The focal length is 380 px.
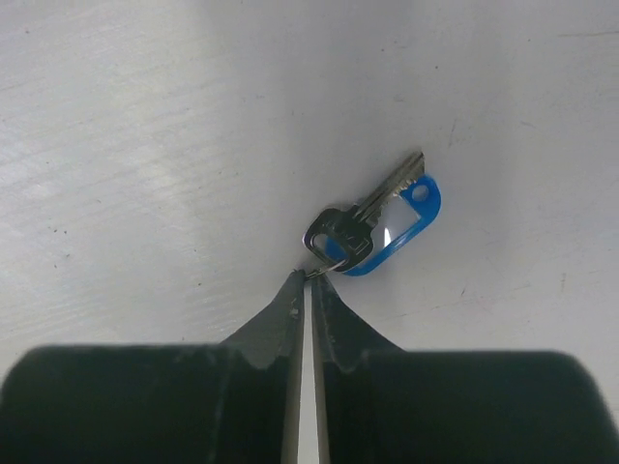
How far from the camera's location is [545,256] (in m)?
0.15

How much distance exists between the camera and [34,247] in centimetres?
13.9

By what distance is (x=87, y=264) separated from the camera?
0.14m

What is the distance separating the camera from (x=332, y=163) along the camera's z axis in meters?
0.13

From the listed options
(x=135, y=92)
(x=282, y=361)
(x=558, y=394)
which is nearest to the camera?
(x=558, y=394)

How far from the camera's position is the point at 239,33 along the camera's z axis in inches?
4.41

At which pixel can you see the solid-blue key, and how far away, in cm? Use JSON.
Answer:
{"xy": [393, 227], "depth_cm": 14.3}

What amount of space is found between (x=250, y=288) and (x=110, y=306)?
0.06 meters

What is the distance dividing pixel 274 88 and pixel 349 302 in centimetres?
8.9

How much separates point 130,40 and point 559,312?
198 mm

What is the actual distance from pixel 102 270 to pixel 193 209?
4.6cm

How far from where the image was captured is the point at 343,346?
79 mm

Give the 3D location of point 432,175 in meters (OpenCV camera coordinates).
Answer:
(0.044, -0.022, 0.135)

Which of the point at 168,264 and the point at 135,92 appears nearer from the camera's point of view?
the point at 135,92

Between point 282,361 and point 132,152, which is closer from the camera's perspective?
point 282,361

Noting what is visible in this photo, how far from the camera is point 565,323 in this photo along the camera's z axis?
17.1 centimetres

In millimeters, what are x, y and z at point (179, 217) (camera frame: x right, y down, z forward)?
(-48, -7, 137)

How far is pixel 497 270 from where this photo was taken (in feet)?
0.51
